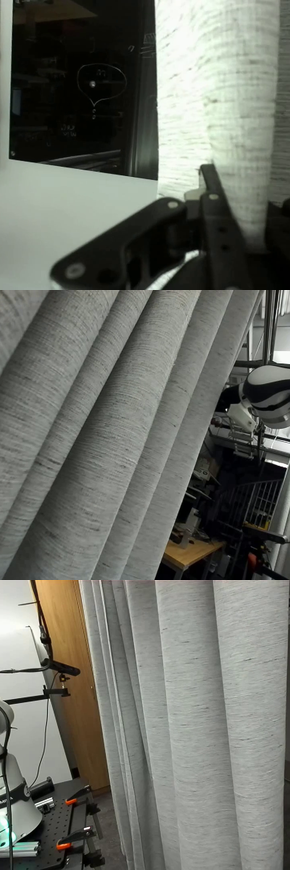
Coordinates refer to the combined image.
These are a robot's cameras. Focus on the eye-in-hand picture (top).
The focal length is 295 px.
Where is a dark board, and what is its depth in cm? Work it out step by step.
Position in the image: (80, 84)
Opposite edges: (83, 18), (83, 168)
Apparent size = 168 − 18 = 150 px
Physical size ≈ 82.3 cm
Depth = focal length × physical size ÷ apparent size = 295 × 82.3 ÷ 150 = 161.9 cm
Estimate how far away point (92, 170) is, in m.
1.646
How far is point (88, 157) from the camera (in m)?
1.646
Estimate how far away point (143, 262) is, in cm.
10.6
